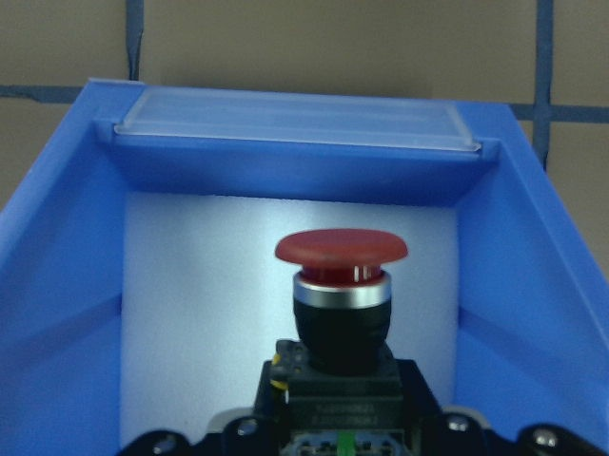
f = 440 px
From the look of it, the surface at (297,124) is 20 cm from the camera.
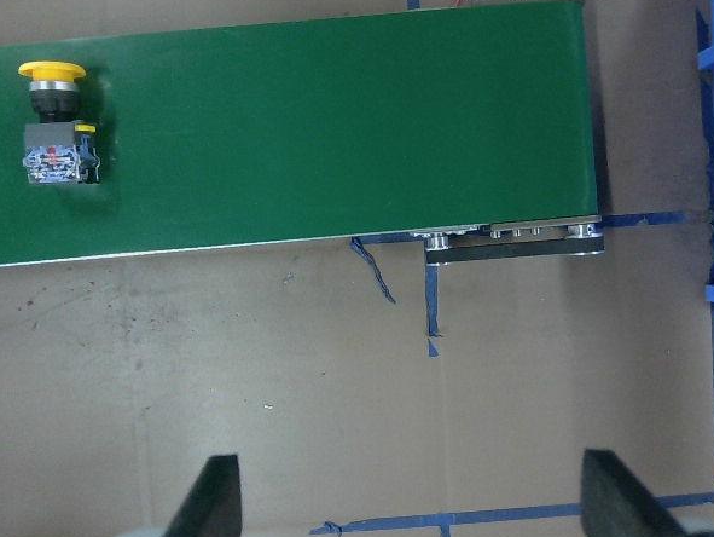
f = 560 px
From the look of it, the surface at (175,34) is 39 cm from the camera.
